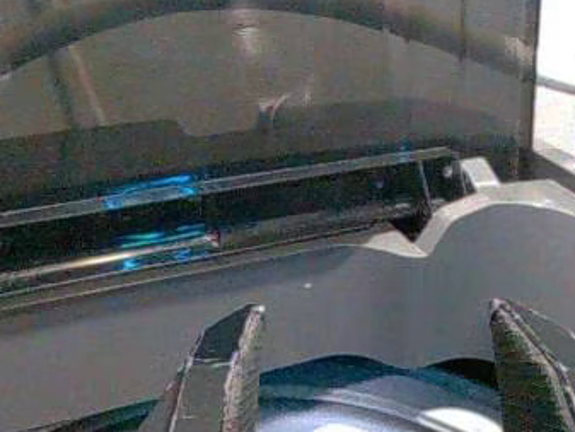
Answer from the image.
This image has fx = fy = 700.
Find the depth of the spot at x=19, y=286. Approximately 275 mm.
Find the depth of the spot at x=118, y=248. Approximately 287 mm.
Find the depth of the spot at x=408, y=77. Approximately 314 mm.
Find the depth of the spot at x=362, y=94. Approximately 312 mm.
Find the depth of the spot at x=256, y=354. Approximately 100 mm.
Find the depth of the spot at x=301, y=325. Approximately 317 mm.
Report the depth value at the spot at x=232, y=197. The camera is 296 mm from the spot at x=232, y=197.
